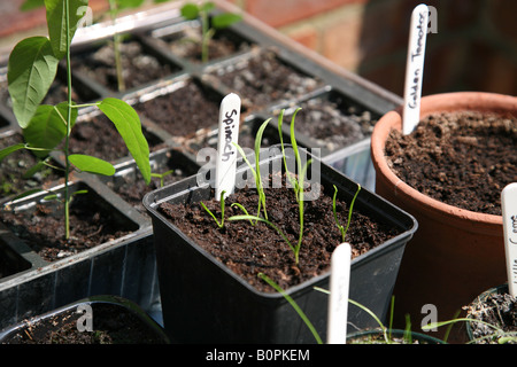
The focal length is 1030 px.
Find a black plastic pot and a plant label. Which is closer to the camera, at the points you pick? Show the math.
Black plastic pot: at (252, 309), depth ≈ 45.1 cm
Plant label: at (415, 68), depth ≈ 55.0 cm
Depths: 45.1 < 55.0
Closer to the camera: black plastic pot
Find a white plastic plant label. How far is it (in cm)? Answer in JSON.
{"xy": [228, 145], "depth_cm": 49.9}
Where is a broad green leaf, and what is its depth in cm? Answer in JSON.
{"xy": [30, 76], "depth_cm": 49.1}
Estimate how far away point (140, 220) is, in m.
0.562
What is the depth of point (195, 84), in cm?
73.4
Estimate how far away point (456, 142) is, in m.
0.592
